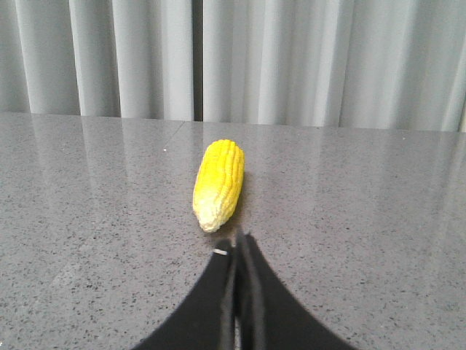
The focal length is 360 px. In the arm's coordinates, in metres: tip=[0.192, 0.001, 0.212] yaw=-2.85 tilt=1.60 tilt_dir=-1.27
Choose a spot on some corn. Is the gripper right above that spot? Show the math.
Corn: at (218, 184)
Spot straight below the gripper: below the picture
Gap right in the picture: about -0.018 m
Gap up in the picture: about 0.211 m
Picture right, in the arm's axes = (cos(yaw), sin(yaw)) = (cos(-2.85), sin(-2.85)) = (-0.958, -0.287)
Picture up, in the arm's axes = (-sin(yaw), cos(yaw)) = (0.287, -0.958)
Move = gap right * picture right + gap up * picture up = -0.018 * (-0.958, -0.287) + 0.211 * (0.287, -0.958) = (0.078, -0.197) m
Target = tip + move = (0.192, 0.001) + (0.078, -0.197) = (0.270, -0.196) m
Length of the move = sqrt(0.078^2 + (-0.197)^2) = 0.212 m
Lined up (within 0.02 m)? 0.212 >= 0.02, so no
